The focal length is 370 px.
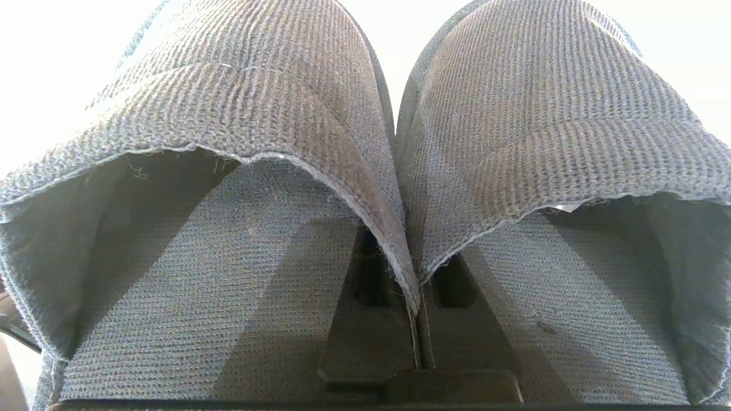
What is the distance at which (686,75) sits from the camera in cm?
40.0

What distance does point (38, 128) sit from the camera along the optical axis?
411mm

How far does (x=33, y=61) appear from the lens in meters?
0.386

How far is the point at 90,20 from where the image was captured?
1.221 feet

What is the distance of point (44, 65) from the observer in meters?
0.388

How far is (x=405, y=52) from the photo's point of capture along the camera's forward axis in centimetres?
37.4

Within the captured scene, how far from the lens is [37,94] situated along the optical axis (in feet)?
1.307

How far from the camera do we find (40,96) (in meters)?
0.400
